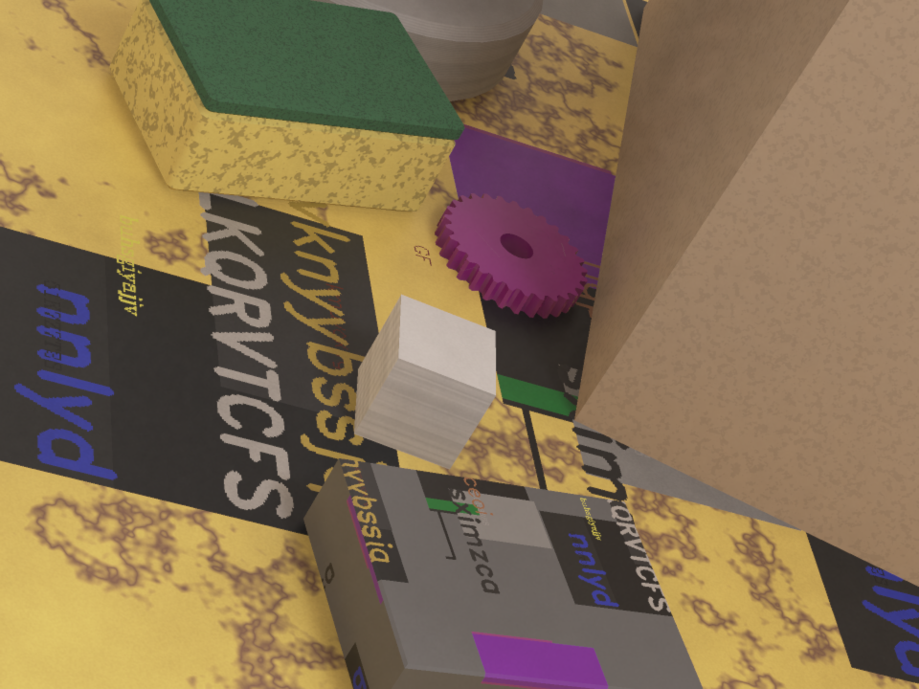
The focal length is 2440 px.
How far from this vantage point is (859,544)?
2.552 ft

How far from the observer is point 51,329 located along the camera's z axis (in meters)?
0.684

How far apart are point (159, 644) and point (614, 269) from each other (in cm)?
26.3

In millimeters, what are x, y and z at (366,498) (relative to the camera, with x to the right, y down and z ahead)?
(-25, 41, 649)

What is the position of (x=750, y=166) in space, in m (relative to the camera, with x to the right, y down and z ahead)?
(0.085, -0.052, 0.709)

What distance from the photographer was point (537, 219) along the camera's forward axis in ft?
2.729

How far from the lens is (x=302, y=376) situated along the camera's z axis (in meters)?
0.720

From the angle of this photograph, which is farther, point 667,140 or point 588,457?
point 667,140

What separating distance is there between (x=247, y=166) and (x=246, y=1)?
0.061 metres

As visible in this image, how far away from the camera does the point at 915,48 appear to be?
681mm

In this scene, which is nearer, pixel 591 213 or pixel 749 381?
pixel 749 381

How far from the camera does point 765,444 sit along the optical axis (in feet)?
2.499

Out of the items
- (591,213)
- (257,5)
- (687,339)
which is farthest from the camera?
(591,213)

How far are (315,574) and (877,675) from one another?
0.618 ft

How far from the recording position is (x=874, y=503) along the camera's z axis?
76.8 centimetres

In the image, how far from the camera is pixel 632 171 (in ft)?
2.850

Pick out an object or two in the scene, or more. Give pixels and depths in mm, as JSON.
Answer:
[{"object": "block", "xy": [426, 382], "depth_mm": 699}, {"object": "gear", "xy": [510, 255], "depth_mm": 807}]

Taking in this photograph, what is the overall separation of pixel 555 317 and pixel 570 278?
15mm
